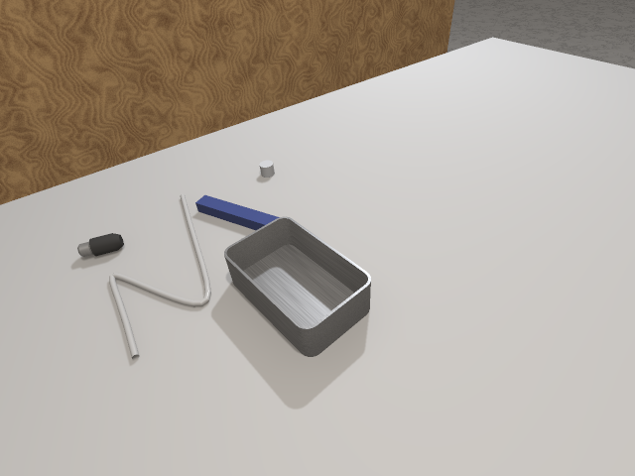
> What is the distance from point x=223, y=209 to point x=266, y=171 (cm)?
9.4 cm
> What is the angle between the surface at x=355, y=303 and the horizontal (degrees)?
90°
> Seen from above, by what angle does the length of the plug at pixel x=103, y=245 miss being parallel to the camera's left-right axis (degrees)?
20°
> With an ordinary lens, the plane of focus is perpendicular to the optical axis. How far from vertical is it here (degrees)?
42°
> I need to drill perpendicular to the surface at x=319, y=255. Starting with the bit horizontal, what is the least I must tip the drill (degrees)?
0°
